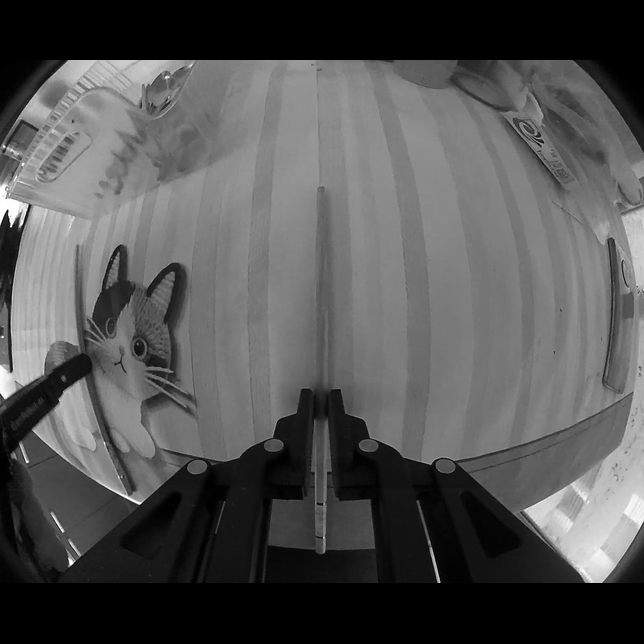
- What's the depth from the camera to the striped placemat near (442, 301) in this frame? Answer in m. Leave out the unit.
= 0.117
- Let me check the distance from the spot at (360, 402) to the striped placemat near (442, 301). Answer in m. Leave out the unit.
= 0.067
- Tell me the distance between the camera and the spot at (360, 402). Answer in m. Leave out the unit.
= 0.123
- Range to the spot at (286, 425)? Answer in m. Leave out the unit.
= 0.095
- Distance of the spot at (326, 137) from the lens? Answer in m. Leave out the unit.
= 0.120
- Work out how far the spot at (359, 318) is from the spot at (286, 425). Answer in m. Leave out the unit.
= 0.061
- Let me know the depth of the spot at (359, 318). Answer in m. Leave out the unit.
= 0.121
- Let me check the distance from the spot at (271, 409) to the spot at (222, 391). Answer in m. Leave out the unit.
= 0.030
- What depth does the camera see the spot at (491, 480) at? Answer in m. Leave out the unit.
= 0.115
